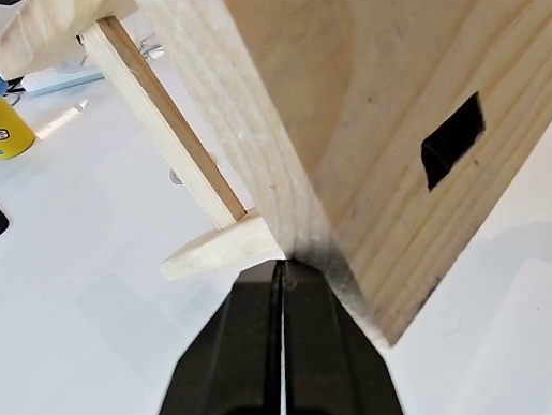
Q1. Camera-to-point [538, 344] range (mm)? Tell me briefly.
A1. The depth of point [538, 344] is 217 mm.

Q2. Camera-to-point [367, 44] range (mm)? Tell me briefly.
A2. The depth of point [367, 44] is 87 mm.

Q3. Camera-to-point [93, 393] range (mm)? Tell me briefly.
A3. The depth of point [93, 393] is 251 mm.

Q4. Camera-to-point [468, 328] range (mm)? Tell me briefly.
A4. The depth of point [468, 328] is 232 mm.

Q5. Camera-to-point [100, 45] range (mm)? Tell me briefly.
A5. The depth of point [100, 45] is 139 mm.

